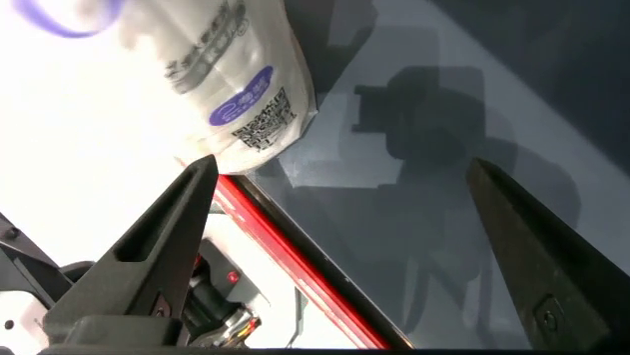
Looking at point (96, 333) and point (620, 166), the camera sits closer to point (96, 333).
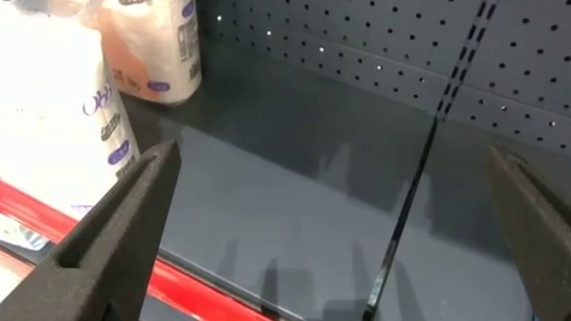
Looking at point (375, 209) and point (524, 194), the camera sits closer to point (524, 194).
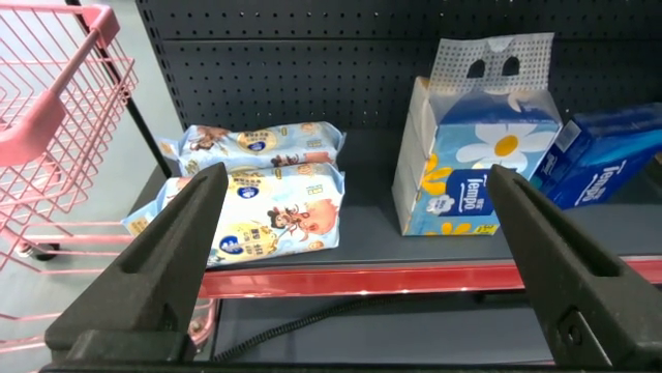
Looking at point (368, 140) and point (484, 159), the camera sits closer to point (484, 159).
